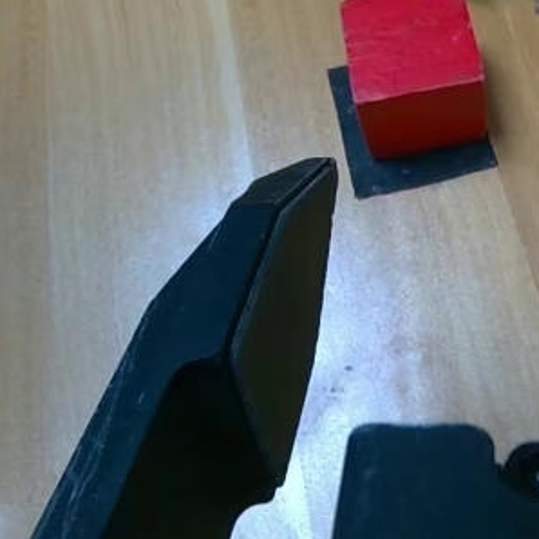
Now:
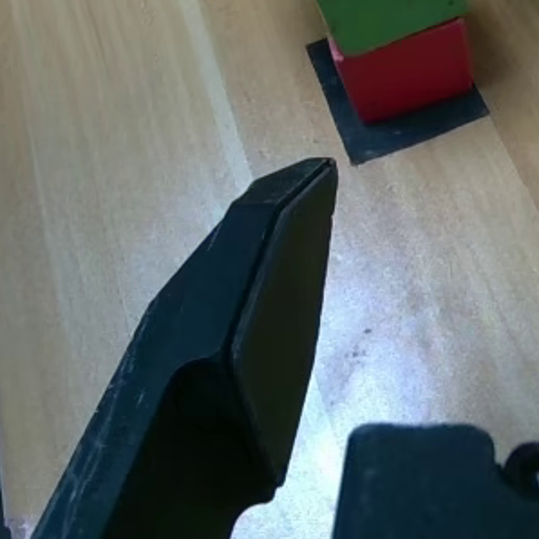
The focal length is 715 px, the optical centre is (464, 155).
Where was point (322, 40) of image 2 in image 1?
[344, 67]
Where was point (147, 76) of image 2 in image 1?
[168, 78]
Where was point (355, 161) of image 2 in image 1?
[359, 195]
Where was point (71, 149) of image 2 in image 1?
[85, 141]
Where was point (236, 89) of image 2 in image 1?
[253, 104]
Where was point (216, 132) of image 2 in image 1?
[228, 145]
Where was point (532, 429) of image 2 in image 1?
hidden
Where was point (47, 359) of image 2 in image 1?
[35, 349]
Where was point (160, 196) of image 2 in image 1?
[165, 202]
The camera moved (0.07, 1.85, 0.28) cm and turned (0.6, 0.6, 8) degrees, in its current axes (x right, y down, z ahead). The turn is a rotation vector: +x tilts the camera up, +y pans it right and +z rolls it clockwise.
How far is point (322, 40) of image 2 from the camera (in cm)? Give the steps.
Match in image 1: (344, 67)
Lens distortion: small
Without the rotation = (344, 67) rotated by (-0.6, -0.6, -8) degrees = (326, 92)
Disparity in y = 92 - 40 = 52 px
Pixels from centre = 92 - 155 = -63 px
Depth = (focal length * move down - pixels from centre * move ahead) / disparity = (715 * 1.85 - (-63) * 0.28) / 52 = (1322.75 - (-17.64)) / 52 = 1340.39 / 52 = 25.8 cm
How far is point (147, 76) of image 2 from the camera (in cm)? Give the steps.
Match in image 1: (168, 78)
Lens distortion: small
Without the rotation = (168, 78) rotated by (-0.6, -0.6, -8) degrees = (152, 128)
Disparity in y = 128 - 76 = 52 px
Pixels from centre = 128 - 155 = -27 px
Depth = (focal length * move down - pixels from centre * move ahead) / disparity = (715 * 1.85 - (-27) * 0.28) / 52 = (1322.75 - (-7.56)) / 52 = 1330.31 / 52 = 25.6 cm
